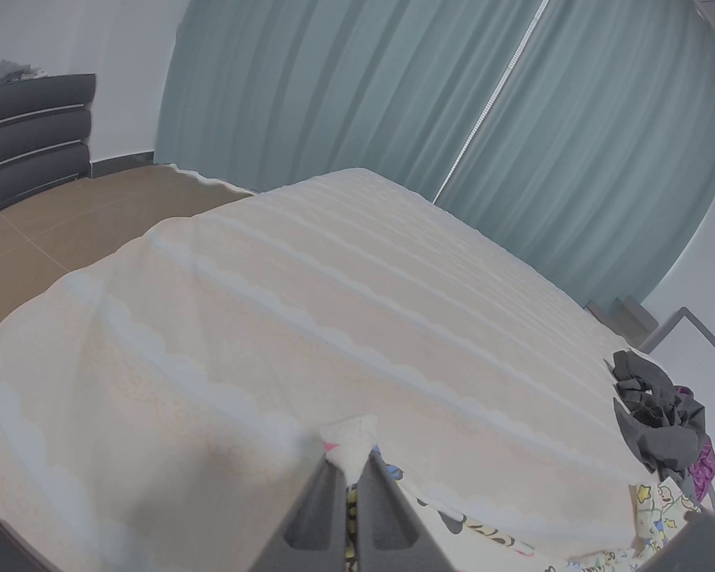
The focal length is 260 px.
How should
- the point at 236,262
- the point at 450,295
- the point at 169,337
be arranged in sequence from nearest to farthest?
1. the point at 169,337
2. the point at 236,262
3. the point at 450,295

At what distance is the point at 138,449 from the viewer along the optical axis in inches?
2.67

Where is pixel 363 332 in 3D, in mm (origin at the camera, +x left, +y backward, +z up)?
(-5, -188, -34)

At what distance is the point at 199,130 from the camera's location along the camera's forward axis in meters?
1.286

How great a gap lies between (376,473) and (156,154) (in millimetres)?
2128

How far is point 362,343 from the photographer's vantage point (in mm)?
177

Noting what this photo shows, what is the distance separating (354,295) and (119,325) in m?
0.172

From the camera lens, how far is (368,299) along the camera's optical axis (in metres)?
0.227

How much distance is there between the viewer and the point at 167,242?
178 millimetres

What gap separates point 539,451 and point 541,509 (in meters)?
0.055

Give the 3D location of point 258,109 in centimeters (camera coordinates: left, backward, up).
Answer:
(51.6, -119.1, 95.6)

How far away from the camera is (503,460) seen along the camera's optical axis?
0.449ft

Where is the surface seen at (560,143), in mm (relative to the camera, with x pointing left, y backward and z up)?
(-976, -981, 714)

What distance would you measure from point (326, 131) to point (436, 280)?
117.8 centimetres

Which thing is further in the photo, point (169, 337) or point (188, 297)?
point (188, 297)

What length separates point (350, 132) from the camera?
3.869ft

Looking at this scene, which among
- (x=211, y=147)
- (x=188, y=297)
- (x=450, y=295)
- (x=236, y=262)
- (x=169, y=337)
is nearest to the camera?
(x=169, y=337)

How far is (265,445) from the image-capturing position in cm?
9.5

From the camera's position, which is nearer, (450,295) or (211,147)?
(450,295)

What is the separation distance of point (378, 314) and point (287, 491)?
0.499ft

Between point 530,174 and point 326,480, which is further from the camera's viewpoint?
point 530,174

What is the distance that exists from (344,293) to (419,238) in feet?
0.971

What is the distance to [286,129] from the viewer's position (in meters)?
1.222
